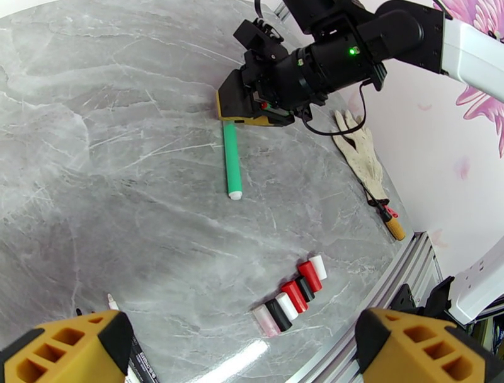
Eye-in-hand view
### If the white glove near (361, 157) drifted to the right in the image and the green pen near (235, 192) didn't move, would the two get closer horizontally?
no

### Which of the white glove near (361, 157) or the green pen near (235, 192) could the wrist camera touch with a longer straight move?
the white glove

### Which way do you tap the green pen near (235, 192), left or right in this view, to close the gap between it and the white glove near (361, 157)?
right

